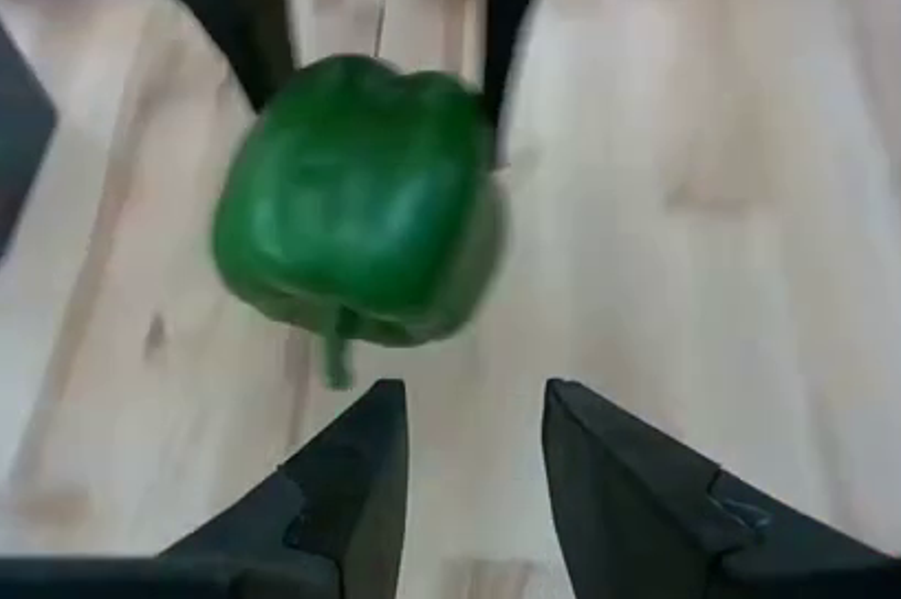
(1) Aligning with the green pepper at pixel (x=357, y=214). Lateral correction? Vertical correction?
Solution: Left: 0.023 m, up: 0.013 m
